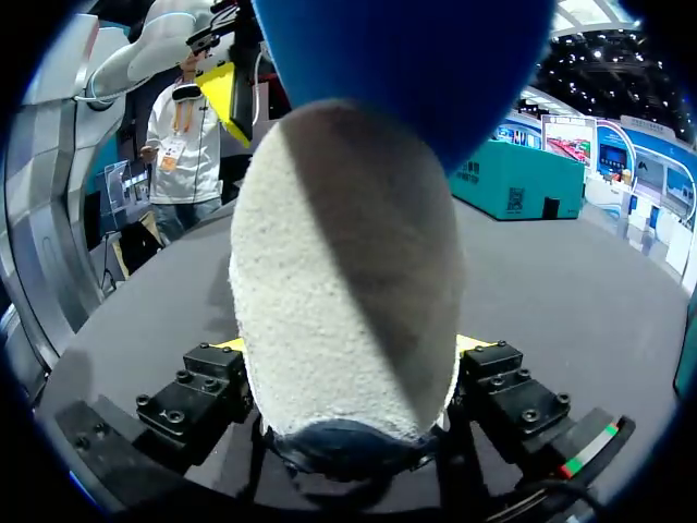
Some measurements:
(1) Tell me the depth offset from the surface at (510, 325) to the surface at (541, 180).
Solution: ~17.2 cm
(2) How far back from the lens is the surface at (228, 270)?
Solution: ~24.5 cm
(3) Report the depth value at the surface at (545, 198).
Solution: ~33.0 cm
